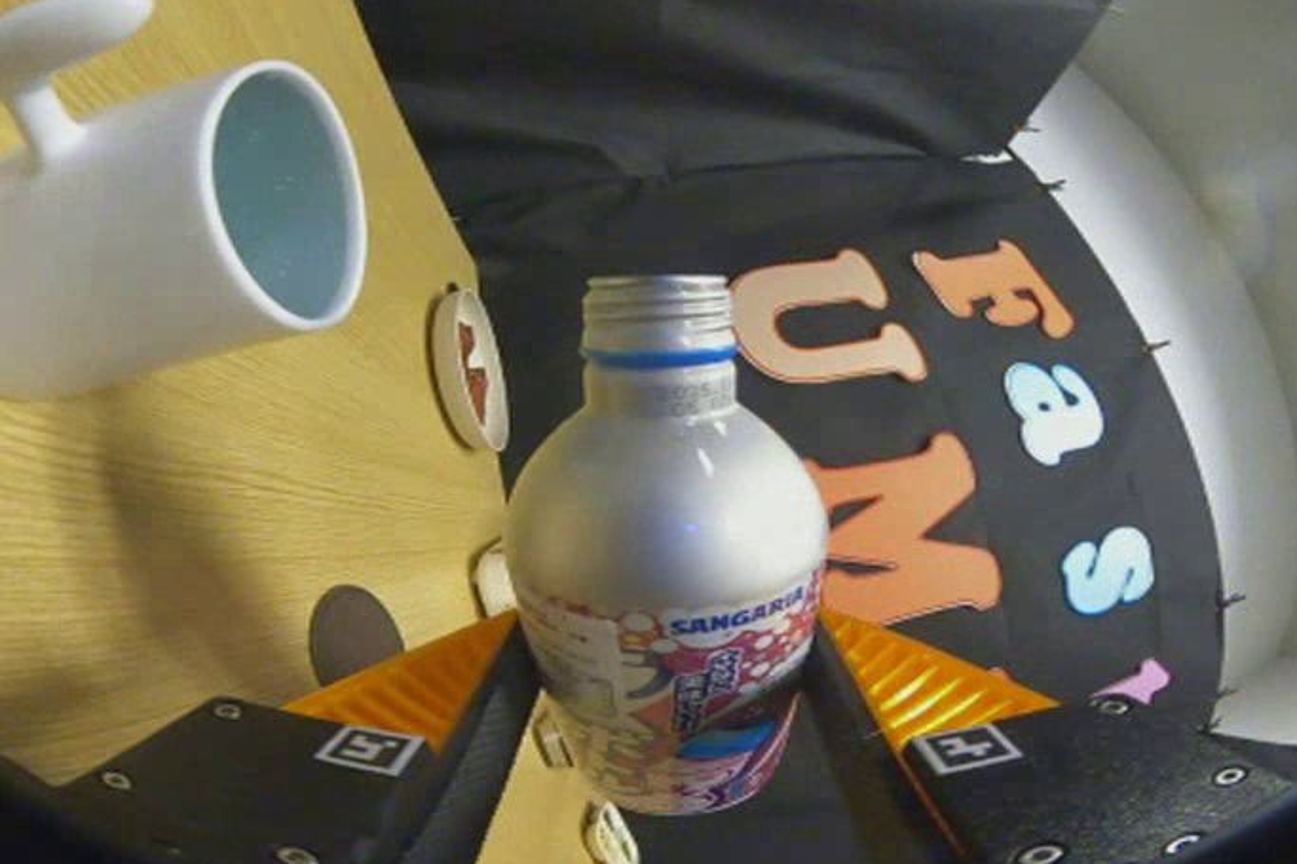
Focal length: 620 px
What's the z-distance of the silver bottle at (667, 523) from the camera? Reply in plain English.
The silver bottle at (667, 523) appears at a camera distance of 99 mm.
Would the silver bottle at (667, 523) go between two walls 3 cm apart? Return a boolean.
false
